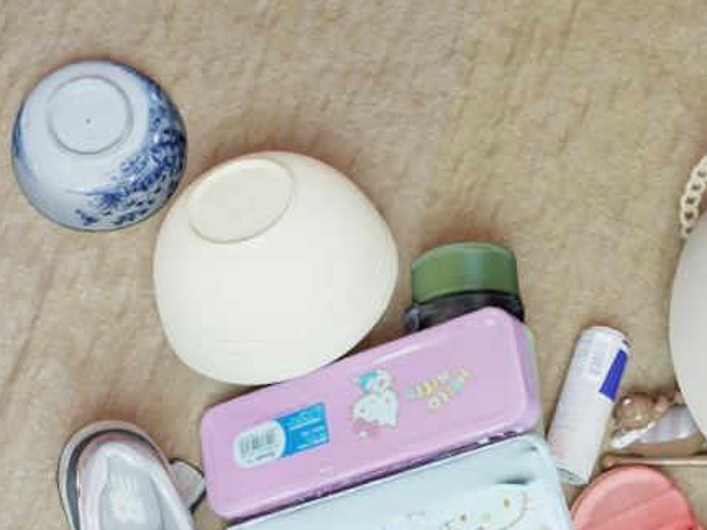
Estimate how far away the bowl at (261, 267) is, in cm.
88.3
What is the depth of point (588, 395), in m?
0.91
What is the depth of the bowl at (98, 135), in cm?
94.1
